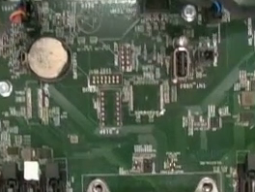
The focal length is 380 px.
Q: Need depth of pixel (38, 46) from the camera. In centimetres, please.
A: It's roughly 19.4 centimetres from the lens.
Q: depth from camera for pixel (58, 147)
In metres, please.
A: Approximately 0.198 metres.
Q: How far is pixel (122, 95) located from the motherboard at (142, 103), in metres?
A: Estimated: 0.011 metres.
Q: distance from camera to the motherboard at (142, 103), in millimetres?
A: Estimated at 198 millimetres.
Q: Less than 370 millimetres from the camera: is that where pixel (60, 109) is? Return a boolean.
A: true
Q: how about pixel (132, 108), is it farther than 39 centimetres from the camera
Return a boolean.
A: false
